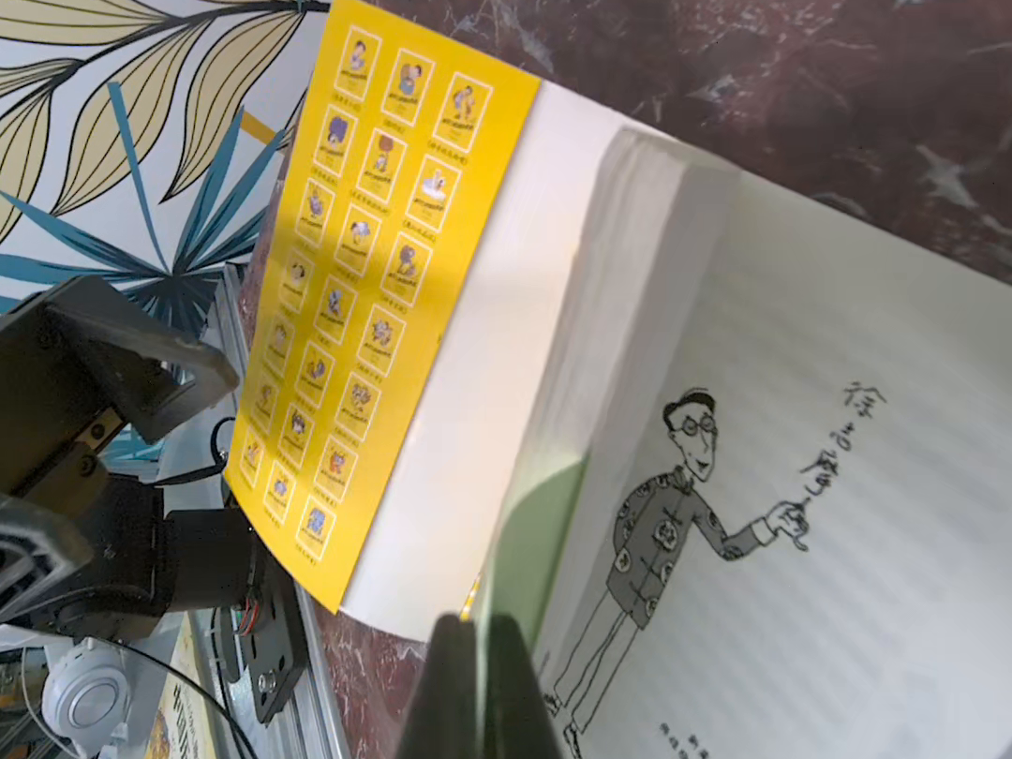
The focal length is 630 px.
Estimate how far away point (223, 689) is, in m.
0.489
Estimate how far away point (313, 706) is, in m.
0.381
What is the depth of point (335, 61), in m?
0.225
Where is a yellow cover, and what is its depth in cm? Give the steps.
Pixel: (415, 113)
Endpoints: (253, 522), (440, 35)
Apparent size = √((440 − 253)² + (522 − 35)²) = 522 px
Physical size ≈ 18.3 cm
Depth = focal length × physical size / apparent size = 630 × 18.3 / 522 = 22.1 cm
